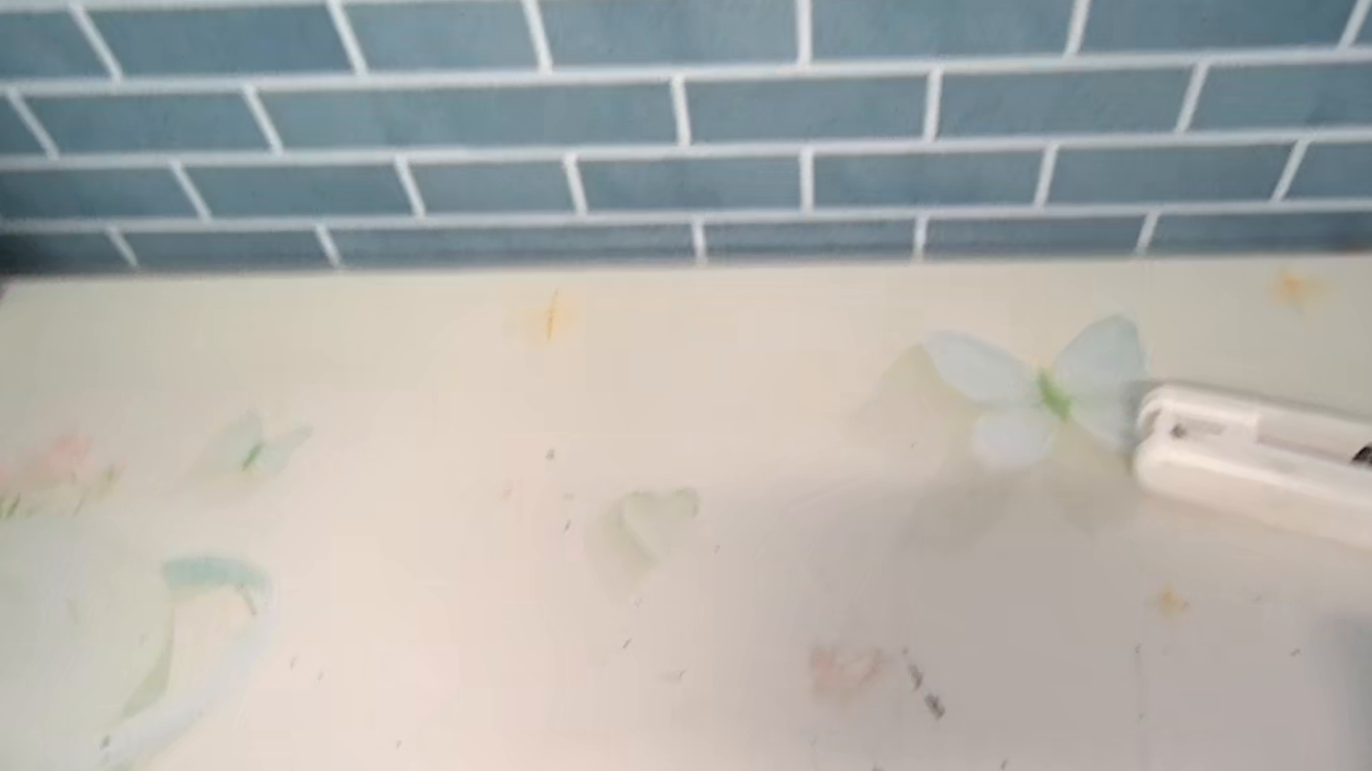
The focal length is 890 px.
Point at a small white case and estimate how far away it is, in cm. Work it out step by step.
Location: (1314, 471)
Opposite edges: (1267, 523), (1295, 406)
Size in pixels = √((1295 − 1267)² + (523 − 406)²) = 120 px
Actual size ≈ 4.8 cm
Distance = focal length × actual size / size in pixels = 890 × 4.8 / 120 = 35.6 cm
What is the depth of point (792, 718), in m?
0.33
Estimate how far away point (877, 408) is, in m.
0.42
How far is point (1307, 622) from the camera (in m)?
0.34
